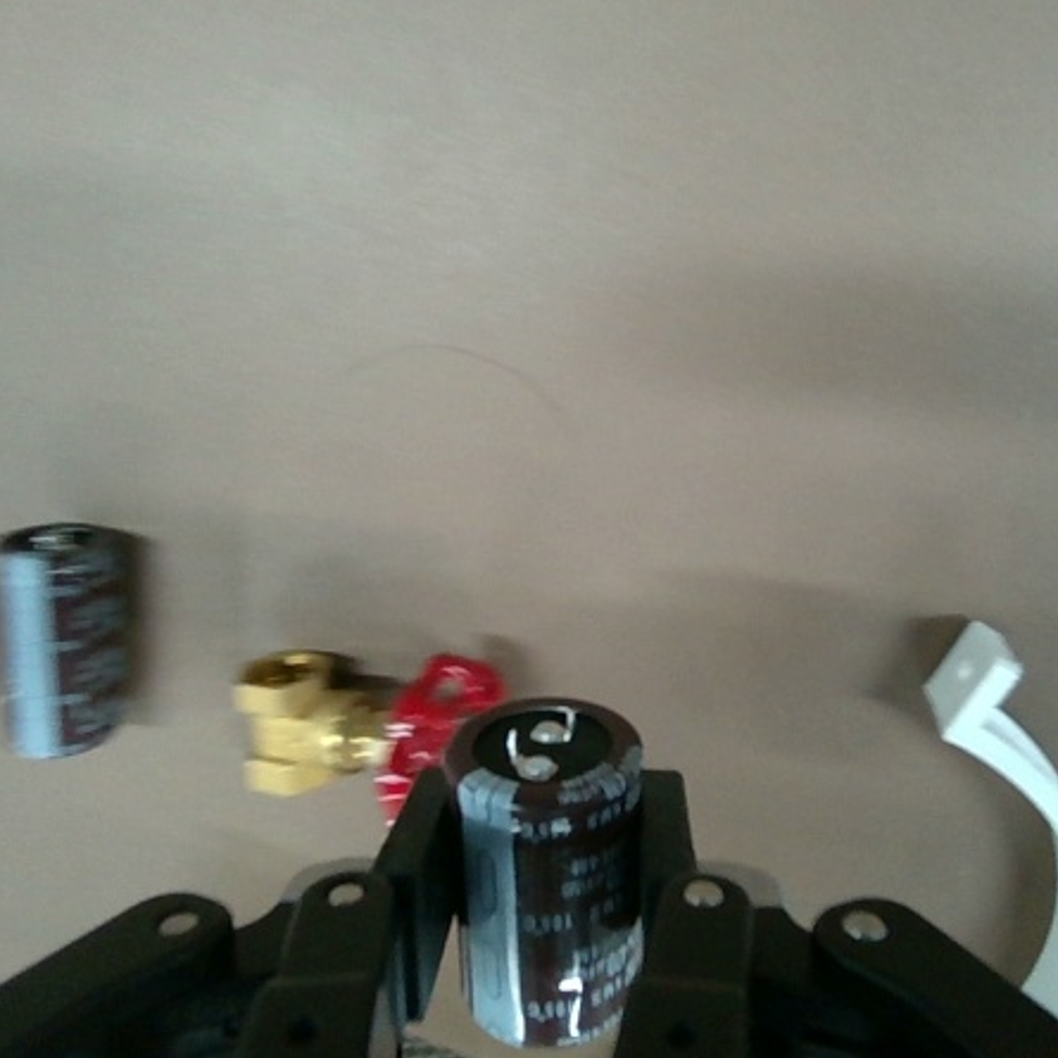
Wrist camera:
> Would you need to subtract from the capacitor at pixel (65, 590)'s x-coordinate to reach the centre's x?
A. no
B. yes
A.
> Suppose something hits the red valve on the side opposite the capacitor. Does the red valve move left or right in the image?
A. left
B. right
A.
